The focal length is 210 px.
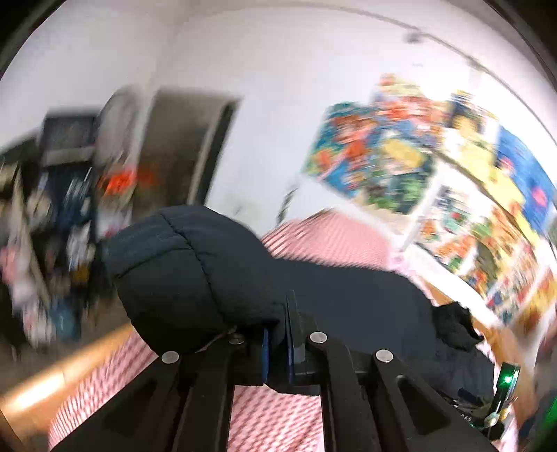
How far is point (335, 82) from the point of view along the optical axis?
720mm

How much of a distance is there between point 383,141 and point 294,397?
875 millimetres

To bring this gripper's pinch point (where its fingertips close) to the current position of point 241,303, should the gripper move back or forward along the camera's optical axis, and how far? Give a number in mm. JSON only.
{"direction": "back", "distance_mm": 45}

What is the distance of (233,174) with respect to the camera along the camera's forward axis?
3.528 ft

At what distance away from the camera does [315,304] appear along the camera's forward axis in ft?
0.655

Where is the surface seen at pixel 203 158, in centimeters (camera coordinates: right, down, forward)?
(-38.4, -45.0, 104.8)

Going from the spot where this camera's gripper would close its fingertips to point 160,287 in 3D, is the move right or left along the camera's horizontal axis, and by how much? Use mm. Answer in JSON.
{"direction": "left", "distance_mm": 49}

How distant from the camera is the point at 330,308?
20.6cm

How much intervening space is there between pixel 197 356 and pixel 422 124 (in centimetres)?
96.1

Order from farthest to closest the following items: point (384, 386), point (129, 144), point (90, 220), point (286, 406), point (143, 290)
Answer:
point (129, 144)
point (90, 220)
point (286, 406)
point (143, 290)
point (384, 386)

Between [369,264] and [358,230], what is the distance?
100 millimetres

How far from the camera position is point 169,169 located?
1254 millimetres

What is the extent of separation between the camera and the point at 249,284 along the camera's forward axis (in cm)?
9.1

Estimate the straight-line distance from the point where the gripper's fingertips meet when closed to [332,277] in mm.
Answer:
130

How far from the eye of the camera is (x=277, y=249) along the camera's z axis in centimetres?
32.4

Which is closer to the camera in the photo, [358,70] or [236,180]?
[358,70]

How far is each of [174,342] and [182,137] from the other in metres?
1.365

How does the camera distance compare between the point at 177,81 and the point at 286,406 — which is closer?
the point at 286,406

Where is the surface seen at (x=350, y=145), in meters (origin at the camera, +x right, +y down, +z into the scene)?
(0.306, -0.393, 0.777)

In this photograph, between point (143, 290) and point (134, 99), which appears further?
point (134, 99)

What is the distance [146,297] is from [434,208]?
3.029ft

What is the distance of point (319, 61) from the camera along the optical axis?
71.4 centimetres

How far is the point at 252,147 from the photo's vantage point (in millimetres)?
987

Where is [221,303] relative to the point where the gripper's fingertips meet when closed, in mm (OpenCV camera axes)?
(-22, -10, -46)

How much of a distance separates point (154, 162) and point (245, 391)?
1.655 metres

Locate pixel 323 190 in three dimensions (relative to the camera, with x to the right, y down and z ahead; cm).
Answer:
(20.4, -21.8, 87.7)

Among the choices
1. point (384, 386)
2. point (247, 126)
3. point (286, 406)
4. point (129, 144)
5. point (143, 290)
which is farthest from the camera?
point (129, 144)
